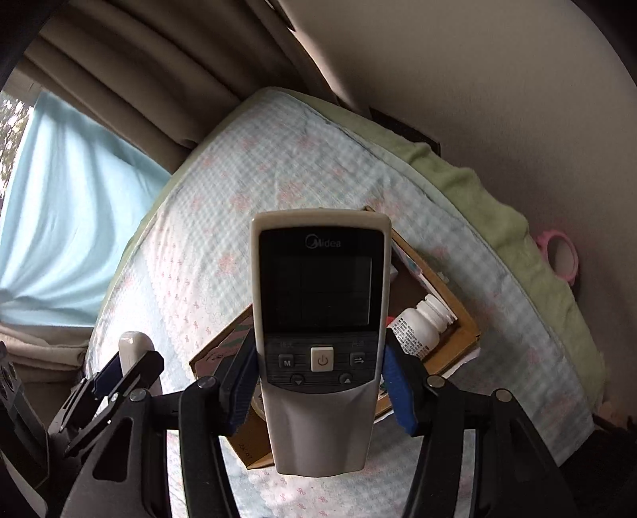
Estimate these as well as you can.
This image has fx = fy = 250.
Query: Compared with the grey-white air-conditioner remote at [321, 319], is the surface at [239, 231] farther from the camera? True or false?
Result: True.
Query: Compared with the surface at [366, 109], is the surface at [397, 314] farther from the camera? True or false?
Result: False.
Query: Compared with the surface at [170, 112], is the surface at [450, 343] farther from the camera? True or false?
Result: False.
